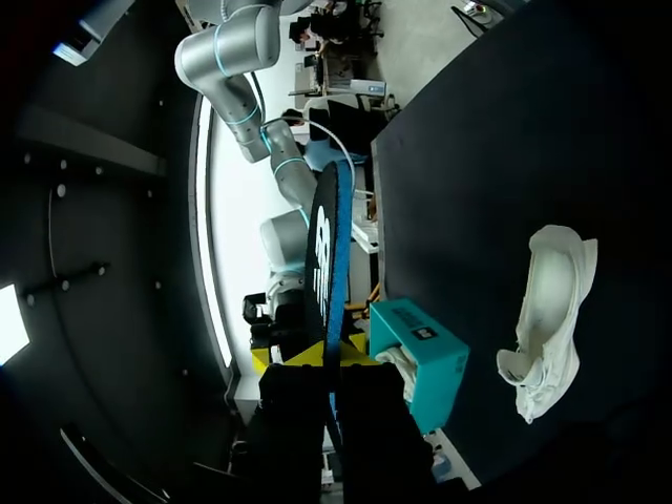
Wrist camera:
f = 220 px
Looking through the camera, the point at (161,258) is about 253.4 centimeters away.
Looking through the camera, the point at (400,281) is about 79.8 centimeters away.
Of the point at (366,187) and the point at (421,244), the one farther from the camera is the point at (366,187).
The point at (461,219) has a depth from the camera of 43.0 centimeters.
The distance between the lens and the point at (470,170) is 37.0 centimeters.
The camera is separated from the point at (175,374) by 230.7 centimeters.
